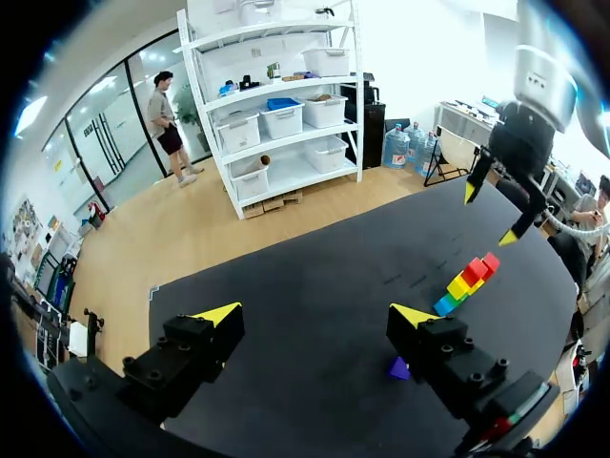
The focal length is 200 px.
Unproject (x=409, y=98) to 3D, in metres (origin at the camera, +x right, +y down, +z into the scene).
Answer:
(1.073, -1.516, 1.702)

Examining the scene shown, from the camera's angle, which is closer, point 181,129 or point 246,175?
point 246,175

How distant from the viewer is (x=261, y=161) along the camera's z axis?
1.291 m

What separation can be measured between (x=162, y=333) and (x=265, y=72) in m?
1.785

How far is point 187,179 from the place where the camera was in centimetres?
214.0

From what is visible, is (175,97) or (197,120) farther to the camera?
(197,120)

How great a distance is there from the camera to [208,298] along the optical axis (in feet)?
1.176

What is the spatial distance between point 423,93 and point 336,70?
1412 millimetres

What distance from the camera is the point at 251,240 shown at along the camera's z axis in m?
1.448

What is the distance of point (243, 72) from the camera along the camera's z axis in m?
1.153

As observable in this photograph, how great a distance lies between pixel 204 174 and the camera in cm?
226.7

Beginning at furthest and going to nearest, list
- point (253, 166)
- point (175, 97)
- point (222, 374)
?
point (175, 97) > point (253, 166) > point (222, 374)

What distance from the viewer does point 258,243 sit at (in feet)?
4.677

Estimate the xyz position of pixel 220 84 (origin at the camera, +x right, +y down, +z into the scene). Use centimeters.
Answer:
(-74.7, -118.6, 114.3)

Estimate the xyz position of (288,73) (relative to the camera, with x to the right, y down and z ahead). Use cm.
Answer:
(-21.8, -133.5, 128.4)

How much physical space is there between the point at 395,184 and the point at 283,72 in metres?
1.436

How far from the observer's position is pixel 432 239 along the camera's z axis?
1.355 feet

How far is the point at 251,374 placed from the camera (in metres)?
0.259

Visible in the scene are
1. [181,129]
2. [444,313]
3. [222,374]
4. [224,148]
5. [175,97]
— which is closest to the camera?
[222,374]

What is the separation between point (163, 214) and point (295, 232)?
1629mm

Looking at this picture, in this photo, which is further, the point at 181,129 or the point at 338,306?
the point at 181,129

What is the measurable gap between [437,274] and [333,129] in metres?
1.347

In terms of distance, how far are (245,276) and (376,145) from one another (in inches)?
72.98
